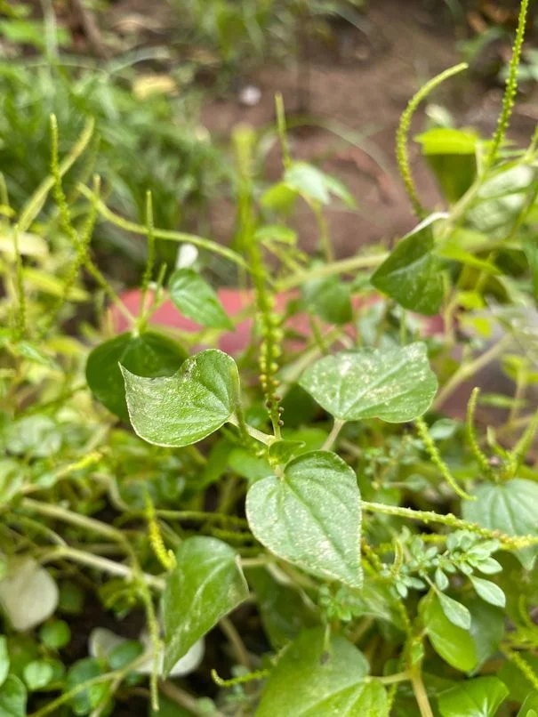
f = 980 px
the cluster of small leaves at x=445, y=564 camera range: 18.4 cm
estimated depth of the green stem at x=162, y=232: 25.1 cm
the green seed spike at x=405, y=135 depth estimate: 20.8 cm
closest to lens, point x=39, y=422 or the green heart-shaped leaf at x=198, y=594: the green heart-shaped leaf at x=198, y=594
point x=468, y=539 camera depth: 18.5 cm
d(the green stem at x=162, y=232, the cluster of small leaves at x=445, y=564): 11.4 cm
point x=397, y=382 camera range: 19.2 cm
point x=534, y=505 depth estimate: 20.4 cm
